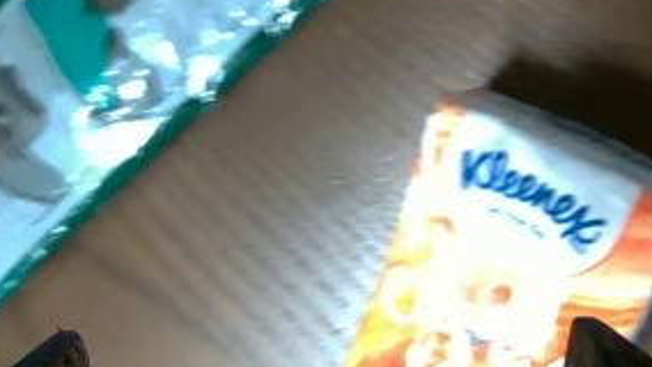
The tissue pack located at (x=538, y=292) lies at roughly 14 cm from the camera.
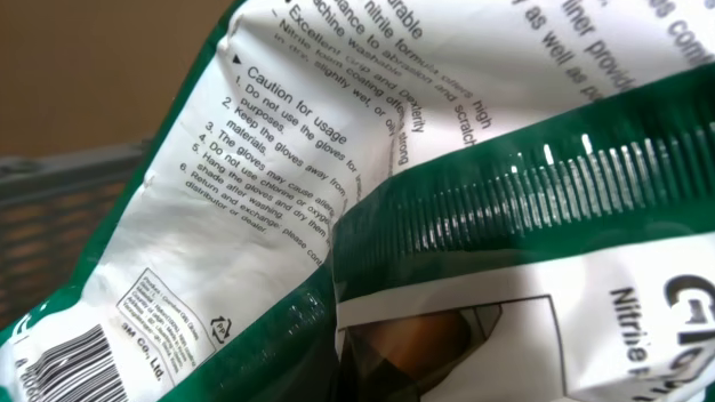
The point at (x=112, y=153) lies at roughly 39 cm from the camera.
